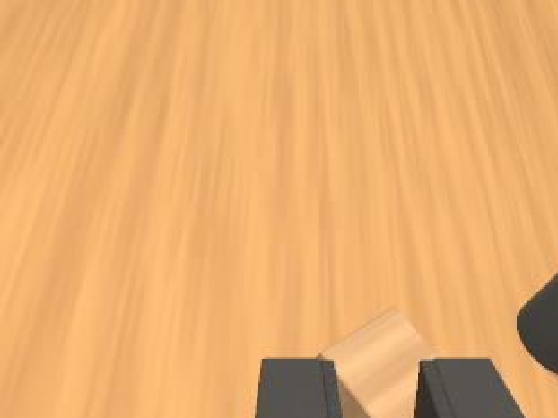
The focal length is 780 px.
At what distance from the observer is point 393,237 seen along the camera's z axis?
25.1 cm

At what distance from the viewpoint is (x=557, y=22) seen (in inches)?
15.06

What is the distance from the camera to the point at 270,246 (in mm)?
232

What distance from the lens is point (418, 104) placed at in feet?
0.988

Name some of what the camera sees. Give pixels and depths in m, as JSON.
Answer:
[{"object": "cube", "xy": [377, 391], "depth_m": 0.180}]

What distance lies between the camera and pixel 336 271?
0.234 meters

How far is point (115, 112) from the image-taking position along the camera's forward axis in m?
0.245
